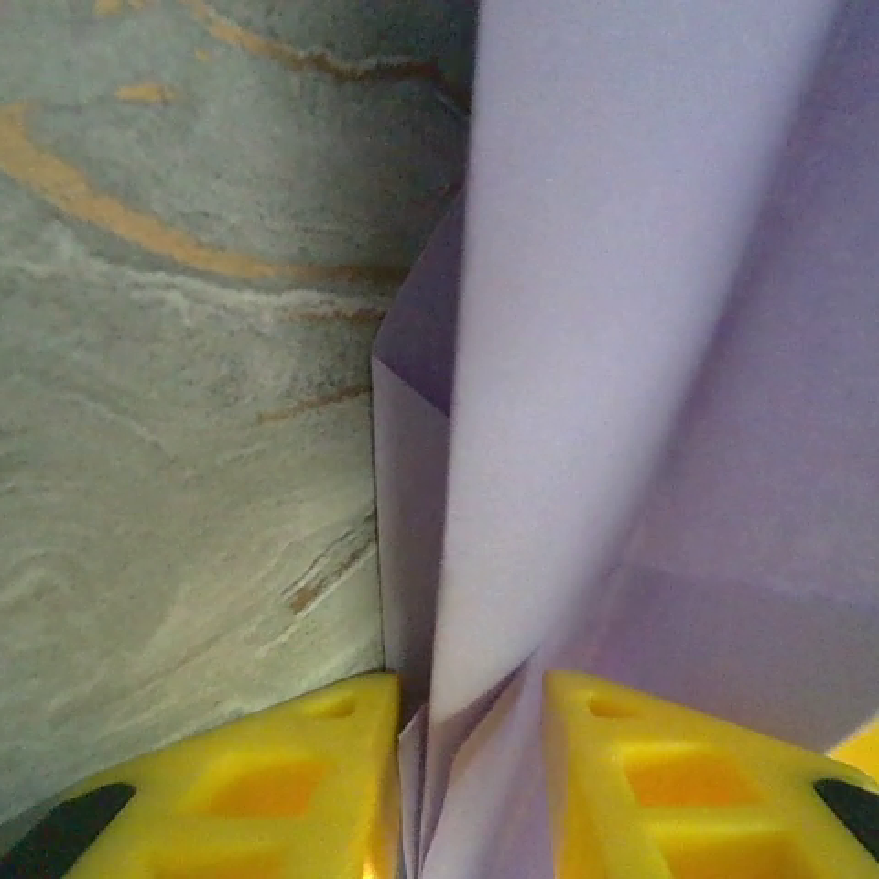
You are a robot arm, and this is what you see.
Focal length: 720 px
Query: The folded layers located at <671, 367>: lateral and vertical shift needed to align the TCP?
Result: right: 0.024 m; up: 0.042 m
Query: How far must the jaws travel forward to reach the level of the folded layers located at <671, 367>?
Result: 0.014 m
